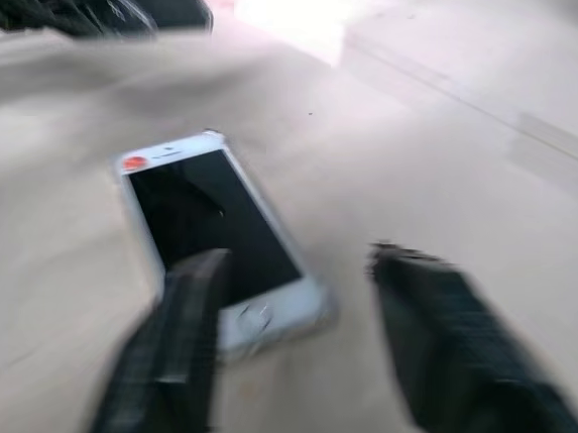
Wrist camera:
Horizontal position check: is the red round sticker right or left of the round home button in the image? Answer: left
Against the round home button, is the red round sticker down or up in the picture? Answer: up
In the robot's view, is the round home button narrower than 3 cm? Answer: yes
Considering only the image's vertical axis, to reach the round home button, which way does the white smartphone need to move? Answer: down
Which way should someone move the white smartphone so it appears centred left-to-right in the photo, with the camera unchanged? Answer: right
